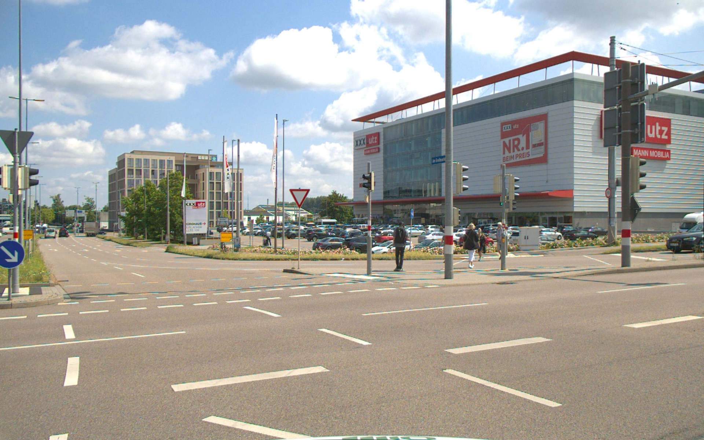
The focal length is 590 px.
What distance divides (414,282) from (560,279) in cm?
376

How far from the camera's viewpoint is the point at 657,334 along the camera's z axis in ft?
24.7

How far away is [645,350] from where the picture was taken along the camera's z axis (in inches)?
263

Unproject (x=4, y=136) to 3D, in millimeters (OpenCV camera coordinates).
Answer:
(-9217, -2000, 15465)

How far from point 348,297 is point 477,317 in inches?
151

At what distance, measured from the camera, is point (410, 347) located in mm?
7148

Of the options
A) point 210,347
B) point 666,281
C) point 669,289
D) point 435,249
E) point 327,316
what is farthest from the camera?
point 435,249

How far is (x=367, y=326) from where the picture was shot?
8785 millimetres

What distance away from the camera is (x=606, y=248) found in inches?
1285

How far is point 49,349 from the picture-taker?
777 cm

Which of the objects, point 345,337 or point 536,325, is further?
point 536,325

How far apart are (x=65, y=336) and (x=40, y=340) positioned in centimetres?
33

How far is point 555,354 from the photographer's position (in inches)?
263

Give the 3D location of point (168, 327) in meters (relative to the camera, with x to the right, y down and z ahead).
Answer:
(-3.01, 1.68, 9.39)

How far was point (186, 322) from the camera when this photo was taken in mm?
9827

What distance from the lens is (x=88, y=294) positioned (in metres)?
14.9

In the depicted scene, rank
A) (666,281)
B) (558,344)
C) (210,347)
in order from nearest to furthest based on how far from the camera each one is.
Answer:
1. (558,344)
2. (210,347)
3. (666,281)

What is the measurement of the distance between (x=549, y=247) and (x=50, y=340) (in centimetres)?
3292

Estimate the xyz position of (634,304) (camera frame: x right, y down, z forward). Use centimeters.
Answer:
(473, 144, 1011)

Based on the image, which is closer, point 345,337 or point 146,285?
point 345,337

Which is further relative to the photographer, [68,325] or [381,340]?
[68,325]

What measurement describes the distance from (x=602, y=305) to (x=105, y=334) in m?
8.11

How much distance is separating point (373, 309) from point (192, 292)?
6203 millimetres
